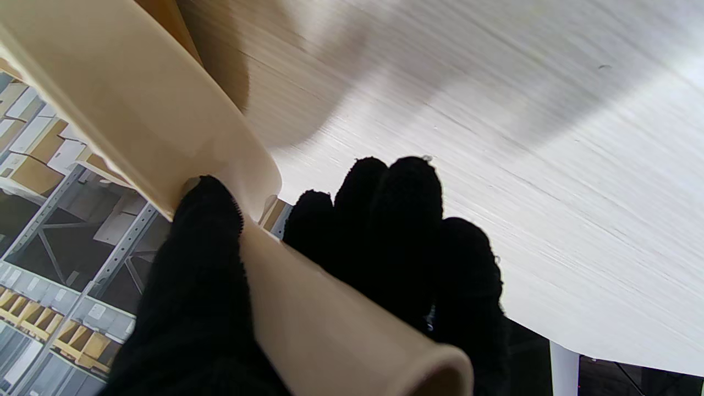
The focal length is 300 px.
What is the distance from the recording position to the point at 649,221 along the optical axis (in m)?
0.16

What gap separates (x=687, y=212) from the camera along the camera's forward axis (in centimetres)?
14.8

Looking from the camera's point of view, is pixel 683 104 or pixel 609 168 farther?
pixel 609 168

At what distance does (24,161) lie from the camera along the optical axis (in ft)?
1.59

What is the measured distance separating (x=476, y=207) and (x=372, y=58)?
141 mm

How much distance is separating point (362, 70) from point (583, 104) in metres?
0.10

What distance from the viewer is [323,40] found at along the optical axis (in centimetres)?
14.7

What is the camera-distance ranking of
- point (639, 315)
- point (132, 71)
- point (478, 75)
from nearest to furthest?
point (132, 71), point (478, 75), point (639, 315)

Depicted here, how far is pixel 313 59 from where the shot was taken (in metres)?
0.16

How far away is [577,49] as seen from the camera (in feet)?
0.34

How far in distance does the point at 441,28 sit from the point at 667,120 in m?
0.09

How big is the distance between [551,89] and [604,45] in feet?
0.08

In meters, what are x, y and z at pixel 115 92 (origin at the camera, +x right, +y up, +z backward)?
(-0.070, 0.035, -0.092)

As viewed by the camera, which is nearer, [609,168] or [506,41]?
[506,41]

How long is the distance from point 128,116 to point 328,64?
10.0 centimetres

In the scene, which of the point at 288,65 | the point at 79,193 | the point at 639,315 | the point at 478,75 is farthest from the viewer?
the point at 79,193

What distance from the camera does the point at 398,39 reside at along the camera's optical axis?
5.15 inches

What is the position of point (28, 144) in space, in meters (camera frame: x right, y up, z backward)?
(-0.519, 0.099, -0.489)

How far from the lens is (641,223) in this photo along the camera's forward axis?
0.554 feet

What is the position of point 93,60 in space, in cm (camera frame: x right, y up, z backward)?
(-7.4, 4.3, -8.9)

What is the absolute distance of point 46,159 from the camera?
1.633 feet

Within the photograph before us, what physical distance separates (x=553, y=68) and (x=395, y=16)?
6.5 cm
